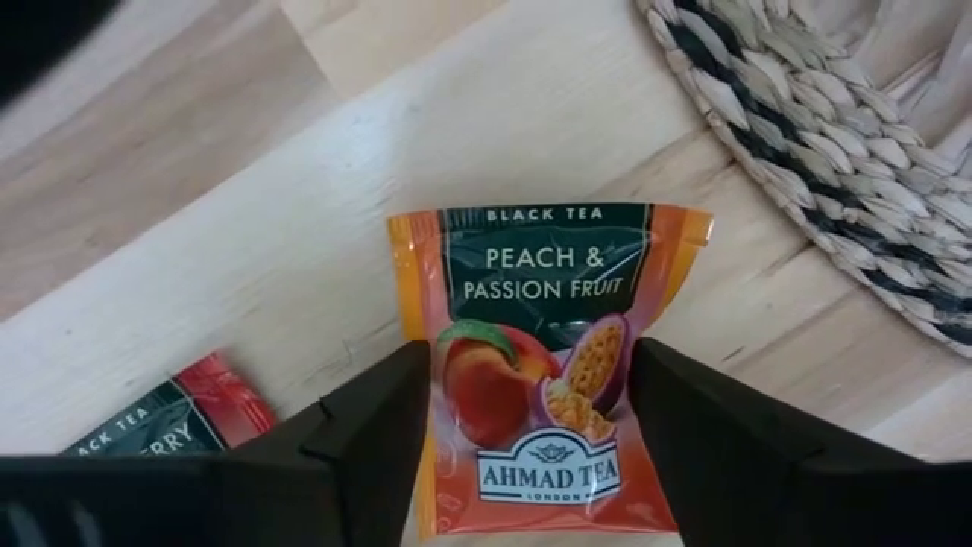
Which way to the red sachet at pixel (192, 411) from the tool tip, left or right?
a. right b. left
b. left
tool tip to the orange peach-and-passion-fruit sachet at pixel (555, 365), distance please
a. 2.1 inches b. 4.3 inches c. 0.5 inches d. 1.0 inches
c. 0.5 inches
